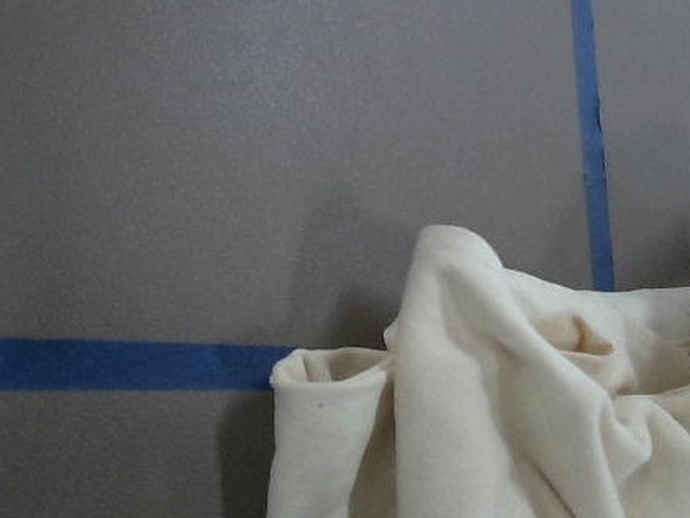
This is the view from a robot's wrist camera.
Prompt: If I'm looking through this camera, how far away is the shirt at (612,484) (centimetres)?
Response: about 16.8 cm

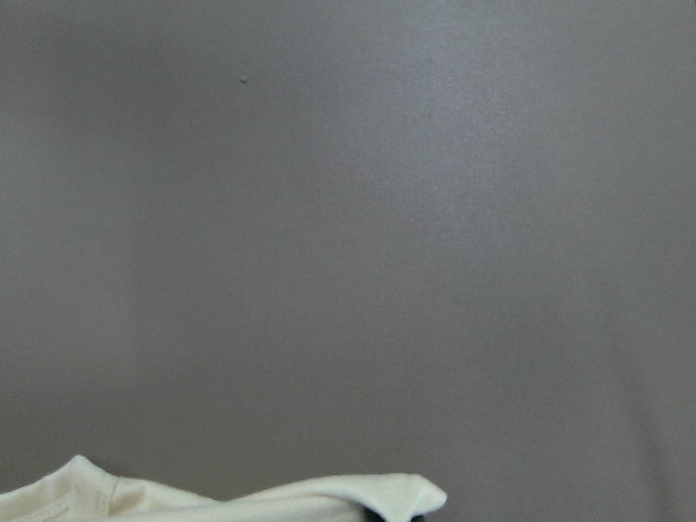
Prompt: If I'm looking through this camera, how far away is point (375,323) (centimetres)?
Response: about 21.6 cm

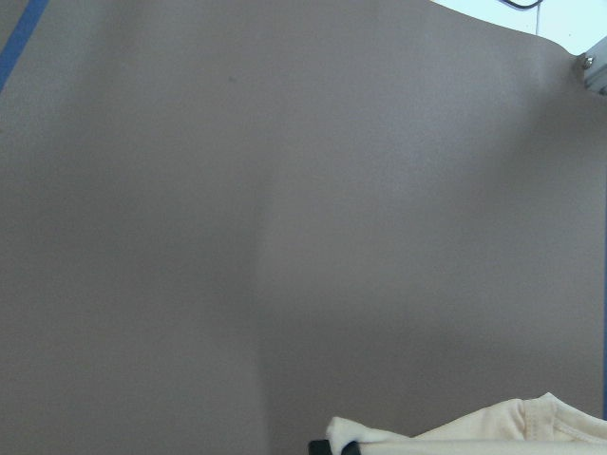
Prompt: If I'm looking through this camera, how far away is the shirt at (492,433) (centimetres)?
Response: about 24.8 cm

